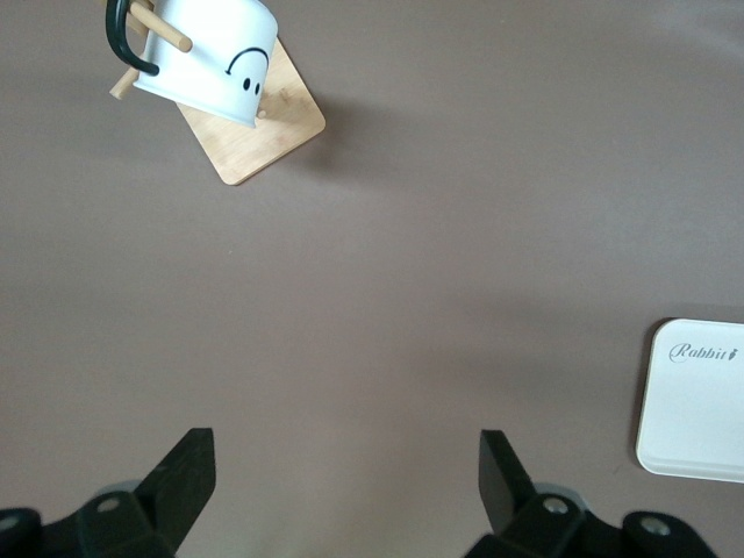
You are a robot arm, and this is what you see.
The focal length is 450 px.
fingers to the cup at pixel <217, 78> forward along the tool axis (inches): 7.2
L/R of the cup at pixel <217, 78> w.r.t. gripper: left
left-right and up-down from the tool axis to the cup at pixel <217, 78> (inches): left 4.2 and up 7.8
